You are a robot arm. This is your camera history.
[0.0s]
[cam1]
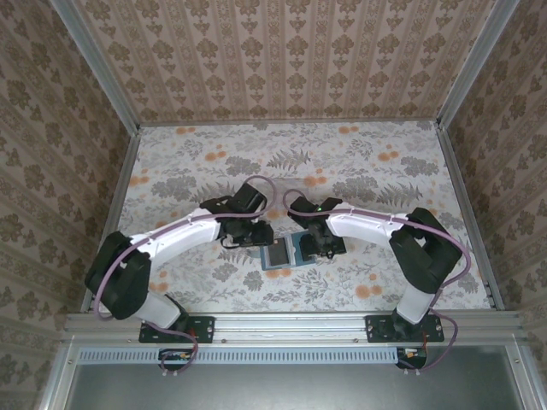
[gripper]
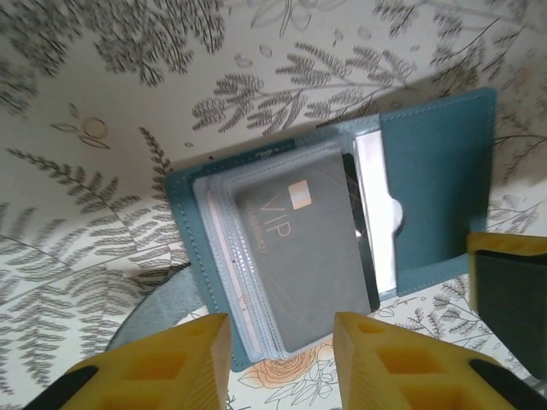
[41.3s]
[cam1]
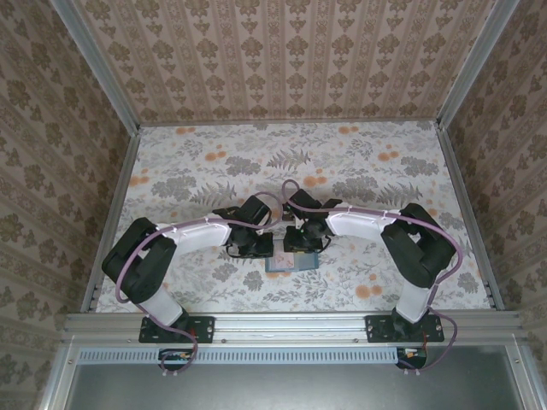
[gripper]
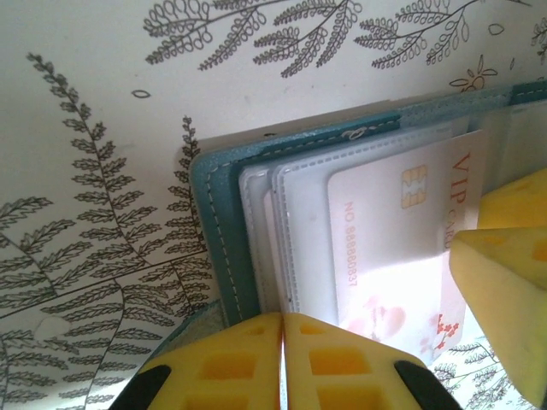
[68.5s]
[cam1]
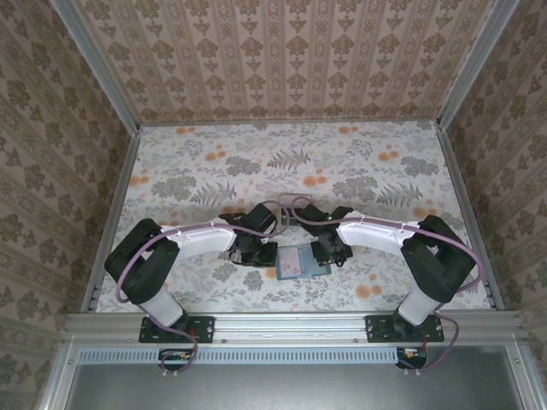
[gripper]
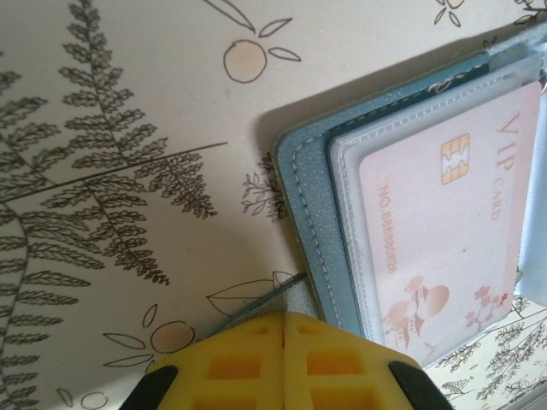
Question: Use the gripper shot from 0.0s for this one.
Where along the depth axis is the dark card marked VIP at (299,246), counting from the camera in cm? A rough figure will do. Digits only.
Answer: 15

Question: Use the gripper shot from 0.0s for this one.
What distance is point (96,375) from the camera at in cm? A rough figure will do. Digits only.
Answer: 6

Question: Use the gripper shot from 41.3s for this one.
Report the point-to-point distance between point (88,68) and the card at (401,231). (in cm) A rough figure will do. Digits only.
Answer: 9

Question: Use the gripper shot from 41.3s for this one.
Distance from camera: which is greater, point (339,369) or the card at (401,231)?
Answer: card at (401,231)

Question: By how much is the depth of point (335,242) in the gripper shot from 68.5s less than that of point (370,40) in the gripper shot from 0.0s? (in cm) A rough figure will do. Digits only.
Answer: 7

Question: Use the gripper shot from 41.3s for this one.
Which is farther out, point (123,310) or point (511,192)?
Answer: point (511,192)

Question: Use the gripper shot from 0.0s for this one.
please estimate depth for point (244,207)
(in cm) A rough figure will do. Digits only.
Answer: 14

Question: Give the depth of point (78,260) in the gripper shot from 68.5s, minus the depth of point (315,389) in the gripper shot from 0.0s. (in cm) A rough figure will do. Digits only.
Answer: -13

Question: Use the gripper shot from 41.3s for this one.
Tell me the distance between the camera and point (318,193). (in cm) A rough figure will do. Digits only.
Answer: 8

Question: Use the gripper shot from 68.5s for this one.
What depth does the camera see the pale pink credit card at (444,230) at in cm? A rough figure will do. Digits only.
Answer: 9

